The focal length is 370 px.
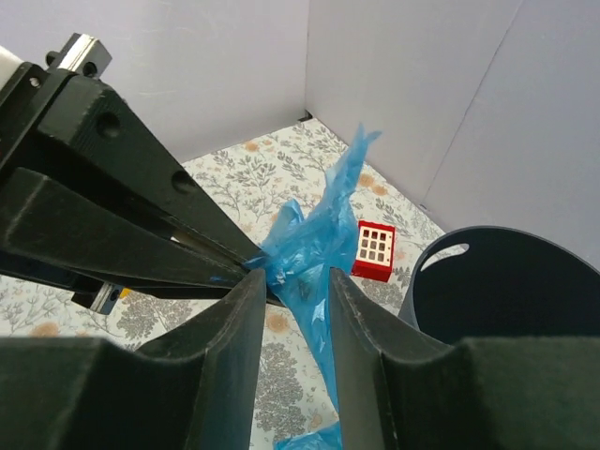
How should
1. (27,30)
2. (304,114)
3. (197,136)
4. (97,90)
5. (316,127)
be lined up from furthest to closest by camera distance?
(304,114) → (316,127) → (197,136) → (27,30) → (97,90)

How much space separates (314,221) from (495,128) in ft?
1.620

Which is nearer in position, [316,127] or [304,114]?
[316,127]

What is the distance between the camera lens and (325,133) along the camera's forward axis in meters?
0.860

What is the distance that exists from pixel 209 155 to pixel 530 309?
0.644m

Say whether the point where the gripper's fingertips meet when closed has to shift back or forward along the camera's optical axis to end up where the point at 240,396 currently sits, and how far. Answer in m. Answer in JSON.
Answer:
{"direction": "back", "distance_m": 0.060}

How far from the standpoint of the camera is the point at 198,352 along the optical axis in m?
0.068

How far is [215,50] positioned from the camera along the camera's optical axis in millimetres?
705

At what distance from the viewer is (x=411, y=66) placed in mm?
613

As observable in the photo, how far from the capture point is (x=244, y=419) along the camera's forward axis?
0.310ft

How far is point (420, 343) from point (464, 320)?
0.435 m

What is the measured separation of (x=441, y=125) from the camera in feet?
1.999

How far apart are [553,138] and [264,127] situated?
615 millimetres

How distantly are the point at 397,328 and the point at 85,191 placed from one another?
0.104 m

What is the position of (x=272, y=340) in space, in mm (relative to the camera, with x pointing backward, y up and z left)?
(-527, -160, 40)

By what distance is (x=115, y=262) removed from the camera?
11.9cm

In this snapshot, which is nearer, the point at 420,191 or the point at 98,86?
the point at 98,86

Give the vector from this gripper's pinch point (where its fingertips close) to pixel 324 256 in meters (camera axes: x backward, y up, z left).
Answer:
(-0.008, 0.008, -0.012)

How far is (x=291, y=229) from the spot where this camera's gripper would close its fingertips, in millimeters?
19

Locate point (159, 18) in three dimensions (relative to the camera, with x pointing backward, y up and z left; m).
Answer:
(-0.616, 0.356, 0.237)

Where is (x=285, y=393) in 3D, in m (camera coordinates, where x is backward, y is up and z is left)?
(-0.481, -0.215, 0.020)

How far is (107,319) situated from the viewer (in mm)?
537

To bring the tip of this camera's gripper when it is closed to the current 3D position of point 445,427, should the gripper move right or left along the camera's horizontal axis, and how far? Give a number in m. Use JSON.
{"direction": "right", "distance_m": 0.017}

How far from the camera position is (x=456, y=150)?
60.5cm

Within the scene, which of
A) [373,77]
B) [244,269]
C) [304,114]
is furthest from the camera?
[304,114]

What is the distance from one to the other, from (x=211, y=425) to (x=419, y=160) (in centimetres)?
67.6

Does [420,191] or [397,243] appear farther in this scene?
[420,191]
